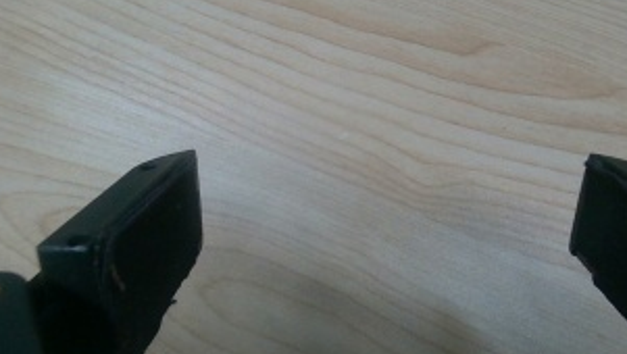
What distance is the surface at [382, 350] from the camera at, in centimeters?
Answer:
11.8
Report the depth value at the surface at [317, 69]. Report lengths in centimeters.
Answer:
16.4
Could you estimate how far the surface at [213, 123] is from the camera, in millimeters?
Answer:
151
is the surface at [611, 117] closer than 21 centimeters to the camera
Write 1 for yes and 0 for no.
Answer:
1
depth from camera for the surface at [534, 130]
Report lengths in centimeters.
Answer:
15.4
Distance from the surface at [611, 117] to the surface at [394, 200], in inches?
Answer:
3.6
